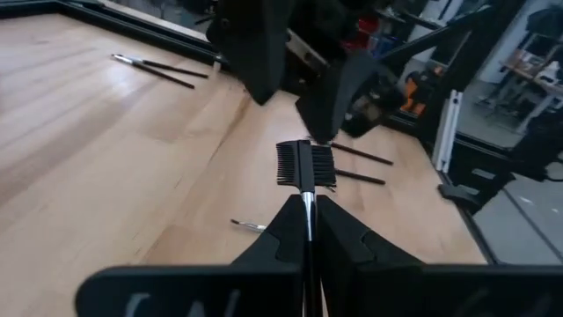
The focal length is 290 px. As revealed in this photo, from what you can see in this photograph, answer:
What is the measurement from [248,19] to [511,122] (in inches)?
190.50

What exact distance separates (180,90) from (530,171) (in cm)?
67.9

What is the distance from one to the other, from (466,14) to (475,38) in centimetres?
4.0

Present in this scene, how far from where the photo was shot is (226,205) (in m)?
0.268

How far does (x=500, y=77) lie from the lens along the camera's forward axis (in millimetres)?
3886

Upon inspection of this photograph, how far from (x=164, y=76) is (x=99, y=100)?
12.1cm

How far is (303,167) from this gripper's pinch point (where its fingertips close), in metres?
0.017

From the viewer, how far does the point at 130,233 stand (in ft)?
0.707

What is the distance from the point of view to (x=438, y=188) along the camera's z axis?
16.50 inches

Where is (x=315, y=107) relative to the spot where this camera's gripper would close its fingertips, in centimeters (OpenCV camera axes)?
(0.8, -4.9, 5.1)

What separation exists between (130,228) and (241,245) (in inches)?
3.43

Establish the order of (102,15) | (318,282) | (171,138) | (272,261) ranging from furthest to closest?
1. (102,15)
2. (171,138)
3. (318,282)
4. (272,261)

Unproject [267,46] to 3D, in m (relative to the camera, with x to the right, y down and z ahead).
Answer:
(-0.007, -0.052, 0.130)

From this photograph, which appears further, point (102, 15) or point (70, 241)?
point (102, 15)

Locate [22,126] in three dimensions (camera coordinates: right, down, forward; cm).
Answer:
(-24.9, -3.3, 26.9)

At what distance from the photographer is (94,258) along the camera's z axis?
193 mm

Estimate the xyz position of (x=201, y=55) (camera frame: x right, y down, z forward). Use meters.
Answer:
(-0.153, -0.194, 0.525)

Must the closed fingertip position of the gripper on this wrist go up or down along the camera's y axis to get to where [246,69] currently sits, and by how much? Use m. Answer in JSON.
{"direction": "up", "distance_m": 0.063}

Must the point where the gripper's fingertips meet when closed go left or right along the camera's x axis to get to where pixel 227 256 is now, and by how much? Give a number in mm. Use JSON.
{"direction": "left", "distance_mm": 55}

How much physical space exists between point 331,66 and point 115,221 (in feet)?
0.644

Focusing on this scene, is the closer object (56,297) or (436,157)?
(56,297)

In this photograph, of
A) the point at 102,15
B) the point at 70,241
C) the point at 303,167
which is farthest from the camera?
the point at 102,15

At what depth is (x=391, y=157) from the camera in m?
0.455

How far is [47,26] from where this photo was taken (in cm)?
45.5

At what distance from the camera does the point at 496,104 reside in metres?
3.979

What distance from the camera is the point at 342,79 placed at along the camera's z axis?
0.166 metres

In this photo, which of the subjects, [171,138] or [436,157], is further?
[436,157]
